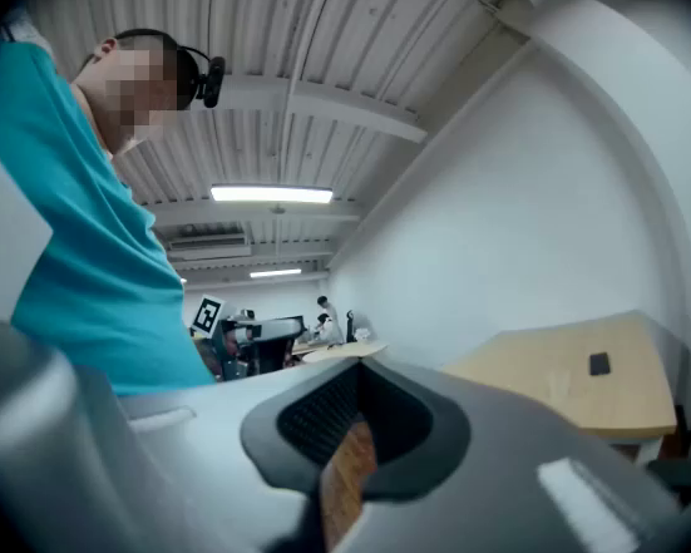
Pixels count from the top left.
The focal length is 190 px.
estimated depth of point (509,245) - 3.5 ft
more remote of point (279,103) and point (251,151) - Point (251,151)
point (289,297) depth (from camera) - 16.9 ft
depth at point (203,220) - 7.3 ft
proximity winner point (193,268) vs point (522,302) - Point (522,302)
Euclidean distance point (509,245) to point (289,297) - 16.4 ft
